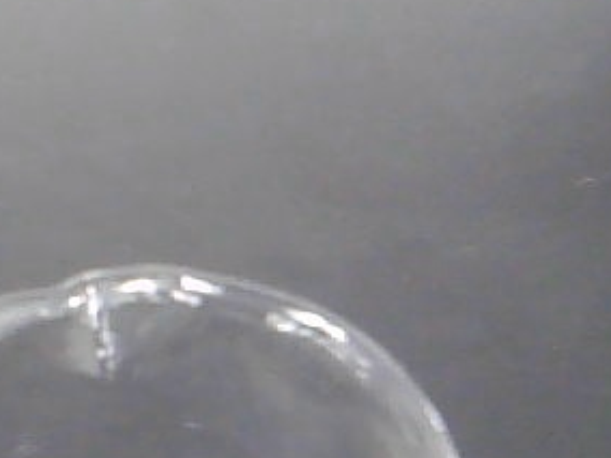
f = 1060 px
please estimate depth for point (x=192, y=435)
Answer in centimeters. 11.6 cm
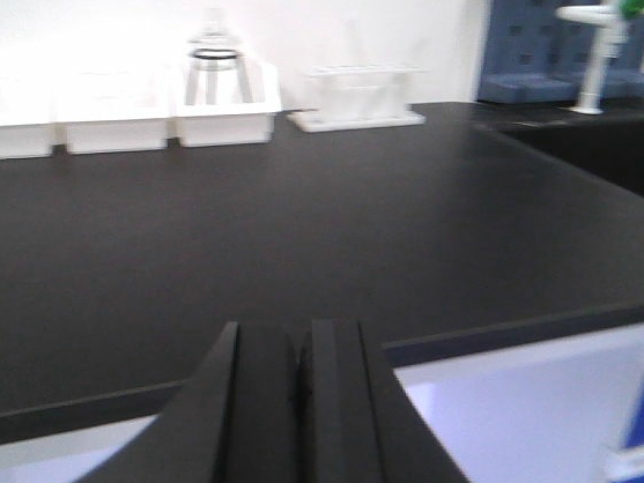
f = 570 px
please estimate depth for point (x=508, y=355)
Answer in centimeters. 47.3 cm
